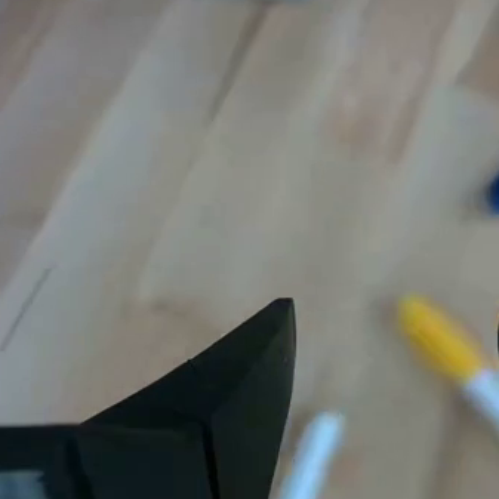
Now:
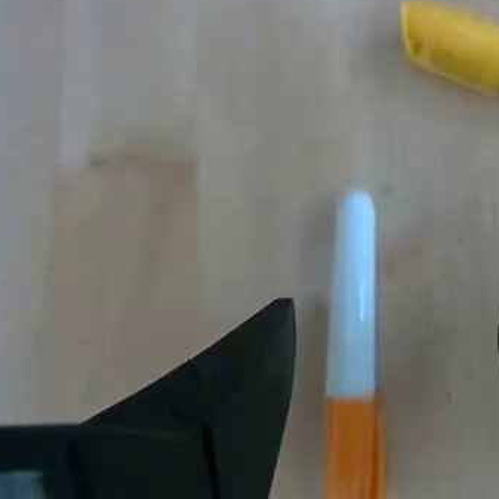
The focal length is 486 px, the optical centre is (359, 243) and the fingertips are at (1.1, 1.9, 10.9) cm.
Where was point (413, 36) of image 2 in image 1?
[406, 319]
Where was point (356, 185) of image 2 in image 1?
[331, 405]
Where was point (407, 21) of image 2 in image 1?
[406, 311]
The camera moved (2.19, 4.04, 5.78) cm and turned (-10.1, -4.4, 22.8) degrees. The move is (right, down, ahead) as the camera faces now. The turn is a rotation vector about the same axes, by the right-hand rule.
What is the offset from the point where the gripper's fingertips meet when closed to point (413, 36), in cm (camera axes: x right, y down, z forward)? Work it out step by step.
Same point in image 1: (406, 319)
Lens distortion: small
Corrected for the turn = (406, 319) rotated by (10.1, 4.4, -22.8) degrees = (452, 204)
Disparity in y = 204 - 36 = 168 px
Pixels from centre = 204 - 243 = -39 px
Depth = (focal length * move down - pixels from centre * move ahead) / disparity = (486 * 4.04 - (-39) * 5.78) / 168 = (1963.44 - (-225.42)) / 168 = 2188.86 / 168 = 13.0 cm
Right of the camera = (x - centre x) * depth / focal length = (413 - 359) * 13.0 / 486 = 1.4 cm
Down from the camera = (y - centre y) * depth / focal length = (36 - 243) * 13.0 / 486 = -5.5 cm
Offset = (right, down, depth) - fingertips = (1.4, -5.5, 13.0) - (1.1, 1.9, 10.9) = (0.3, -7.4, 2.1) cm
If I closed now, would that point be between the fingertips? no
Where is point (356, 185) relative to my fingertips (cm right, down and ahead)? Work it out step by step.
Same point in image 1: (331, 405)
Lens distortion: small
Corrected for the turn = (331, 405) rotated by (10.1, 4.4, -22.8) degrees = (414, 308)
Disparity in y = 308 - 185 = 123 px
Pixels from centre = 308 - 243 = 65 px
Depth = (focal length * move down - pixels from centre * move ahead) / disparity = (486 * 4.04 - 65 * 5.78) / 123 = (1963.44 - 375.7) / 123 = 1587.74 / 123 = 12.9 cm
Right of the camera = (x - centre x) * depth / focal length = (356 - 359) * 12.9 / 486 = -0.1 cm
Down from the camera = (y - centre y) * depth / focal length = (185 - 243) * 12.9 / 486 = -1.5 cm
Offset = (right, down, depth) - fingertips = (-0.1, -1.5, 12.9) - (1.1, 1.9, 10.9) = (-1.2, -3.4, 2.0) cm
If I closed now, would that point be between the fingertips? no
